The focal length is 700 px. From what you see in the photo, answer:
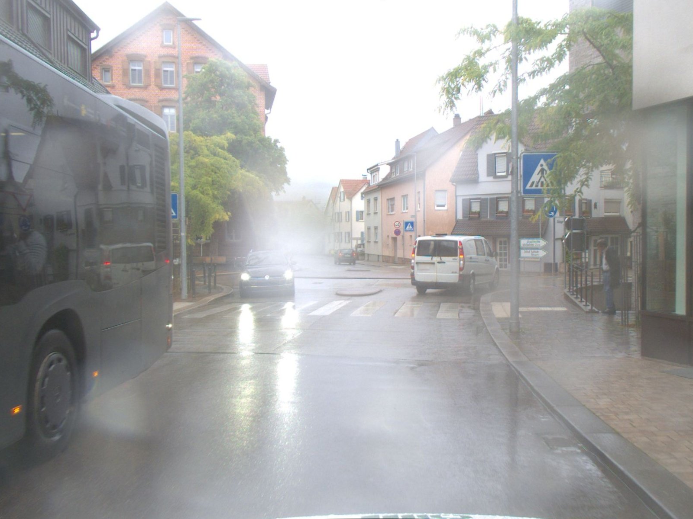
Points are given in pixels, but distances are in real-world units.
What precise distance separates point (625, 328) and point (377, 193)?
5745 cm

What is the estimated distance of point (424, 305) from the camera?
60.4 ft

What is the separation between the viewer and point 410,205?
187ft

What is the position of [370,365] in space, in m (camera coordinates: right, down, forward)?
(0.32, 1.36, 9.41)

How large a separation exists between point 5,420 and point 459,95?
12.0 metres

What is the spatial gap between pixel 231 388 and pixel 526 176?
749 centimetres

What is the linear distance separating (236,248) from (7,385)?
152 feet

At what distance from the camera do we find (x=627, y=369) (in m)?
8.64

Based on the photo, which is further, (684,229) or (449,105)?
(449,105)

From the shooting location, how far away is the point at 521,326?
42.6 feet

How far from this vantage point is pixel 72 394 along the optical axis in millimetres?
5481

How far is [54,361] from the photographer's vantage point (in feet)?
17.2

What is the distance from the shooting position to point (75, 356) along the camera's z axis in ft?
18.4

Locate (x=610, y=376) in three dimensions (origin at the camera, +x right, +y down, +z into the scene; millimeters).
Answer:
(3118, 1318, 8128)

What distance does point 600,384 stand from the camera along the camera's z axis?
7.62m

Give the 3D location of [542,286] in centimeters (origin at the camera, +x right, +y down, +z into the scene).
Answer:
(1131, 148, 3993)

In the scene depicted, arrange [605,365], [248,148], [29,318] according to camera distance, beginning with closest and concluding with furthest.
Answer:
1. [29,318]
2. [605,365]
3. [248,148]

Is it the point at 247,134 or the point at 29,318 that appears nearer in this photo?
the point at 29,318

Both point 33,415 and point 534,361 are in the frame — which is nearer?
point 33,415

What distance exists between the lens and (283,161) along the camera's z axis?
45371mm

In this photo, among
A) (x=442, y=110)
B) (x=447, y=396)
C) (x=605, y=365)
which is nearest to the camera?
(x=447, y=396)

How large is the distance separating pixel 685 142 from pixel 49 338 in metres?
8.09

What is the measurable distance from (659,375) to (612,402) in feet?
5.04
